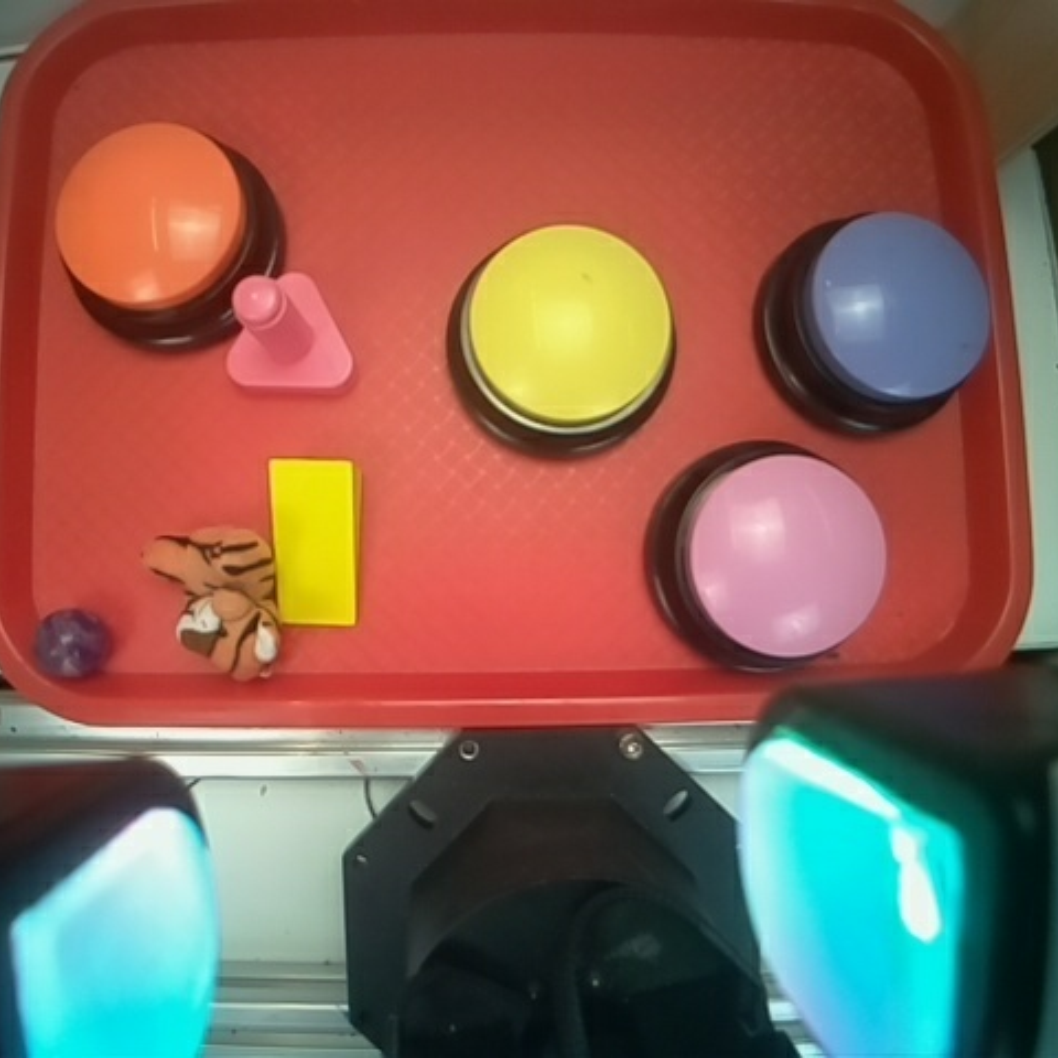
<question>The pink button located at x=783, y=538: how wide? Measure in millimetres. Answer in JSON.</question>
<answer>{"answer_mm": 70}</answer>
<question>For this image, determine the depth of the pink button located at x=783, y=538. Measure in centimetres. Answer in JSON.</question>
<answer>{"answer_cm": 25.0}</answer>
